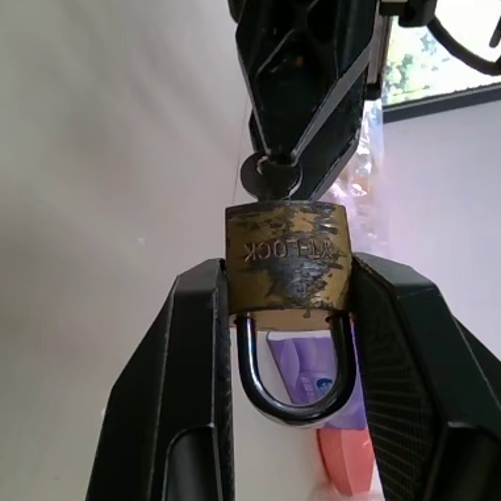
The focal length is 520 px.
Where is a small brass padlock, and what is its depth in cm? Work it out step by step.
Location: (289, 255)
Edge pixels: (287, 202), (295, 424)
Size in the image = sqrt((295 - 287)**2 + (424 - 202)**2) = 222 px
Real size ~ 4.0 cm
Distance = focal length * real size / size in the image = 520 * 4.0 / 222 = 9.4 cm
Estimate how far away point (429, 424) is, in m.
0.06
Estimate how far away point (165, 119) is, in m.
0.29
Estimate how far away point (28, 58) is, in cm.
19.5
